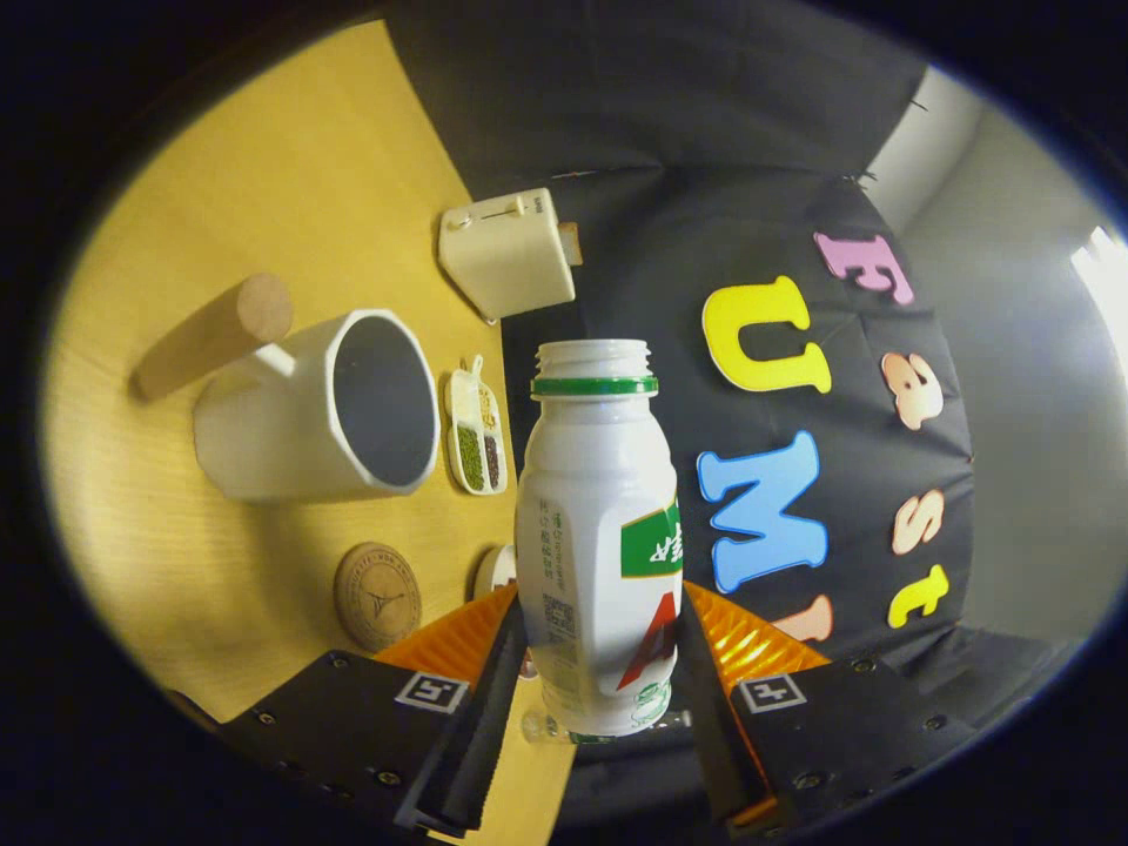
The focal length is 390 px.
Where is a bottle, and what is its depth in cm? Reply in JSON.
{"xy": [596, 489], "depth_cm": 9.7}
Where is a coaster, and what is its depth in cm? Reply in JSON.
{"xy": [377, 597], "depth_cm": 17.7}
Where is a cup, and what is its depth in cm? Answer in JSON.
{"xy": [314, 415], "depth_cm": 8.6}
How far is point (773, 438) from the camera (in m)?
0.797
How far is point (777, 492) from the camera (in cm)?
78.4
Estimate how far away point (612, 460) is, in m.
0.099
